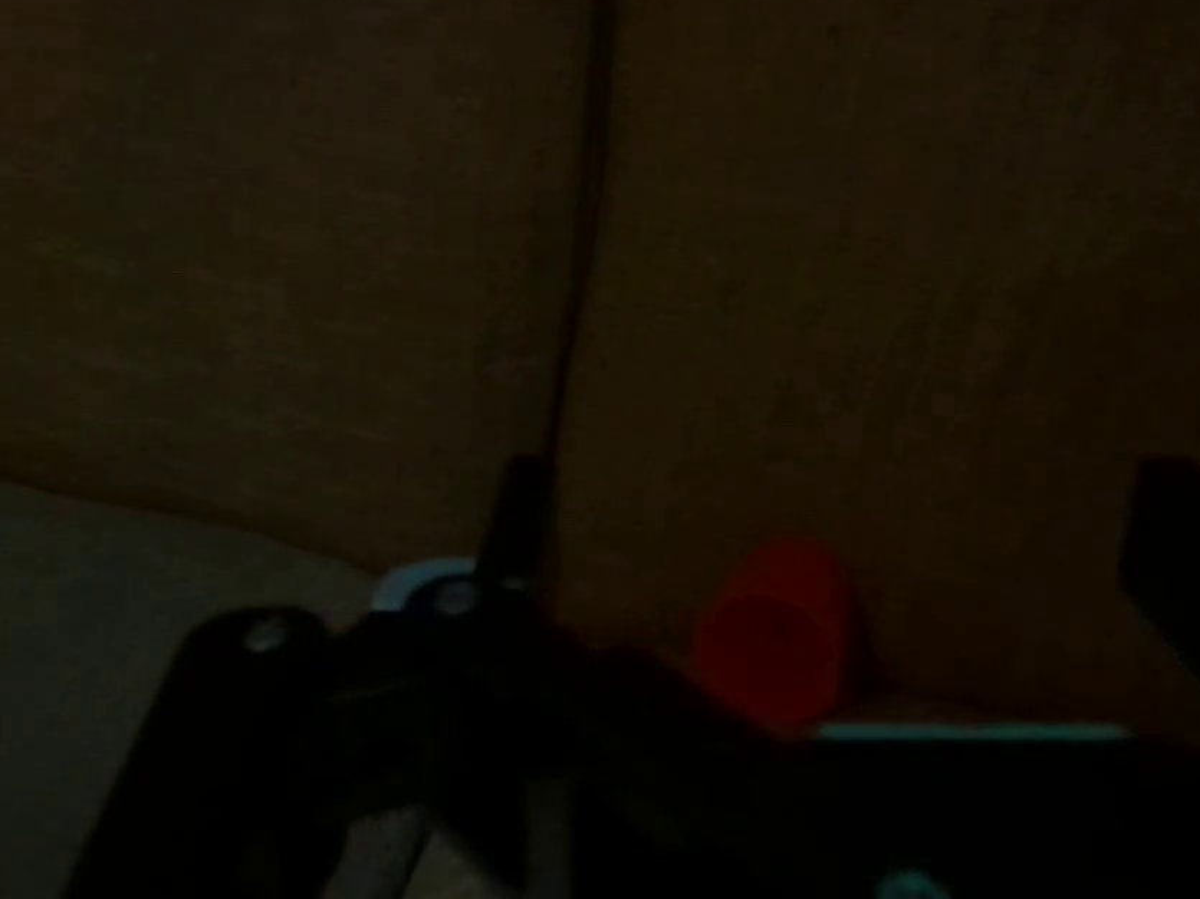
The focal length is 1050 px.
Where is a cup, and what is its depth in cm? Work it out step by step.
Pixel: (778, 634)
Opposite edges: (723, 588), (853, 684)
Span in the image = sqrt((853 - 723)^2 + (684 - 588)^2) = 162 px
True span ≈ 8.9 cm
Distance from the camera = focal length * true span / span in the image = 1050 * 8.9 / 162 = 57.7 cm
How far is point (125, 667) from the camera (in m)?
0.570
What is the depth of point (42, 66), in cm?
64.7
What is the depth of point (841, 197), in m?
0.532
